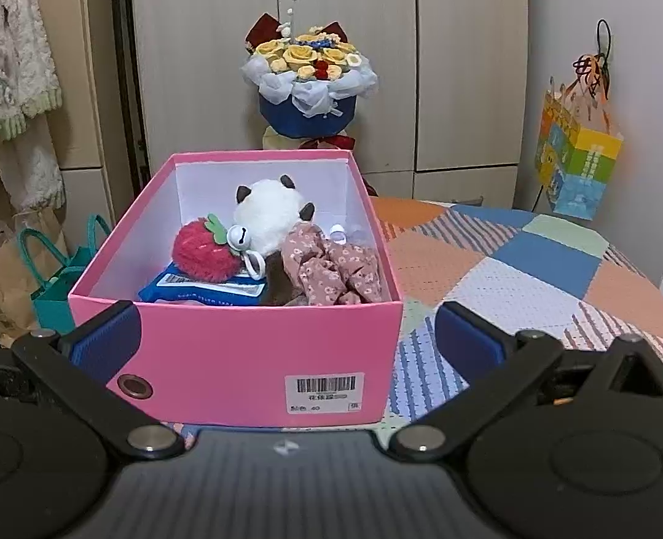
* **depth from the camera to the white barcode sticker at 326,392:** 293 millimetres.
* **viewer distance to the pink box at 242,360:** 273 millimetres.
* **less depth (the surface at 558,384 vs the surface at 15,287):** The surface at 558,384.
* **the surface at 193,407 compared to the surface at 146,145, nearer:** The surface at 193,407.
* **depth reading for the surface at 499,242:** 561 millimetres.
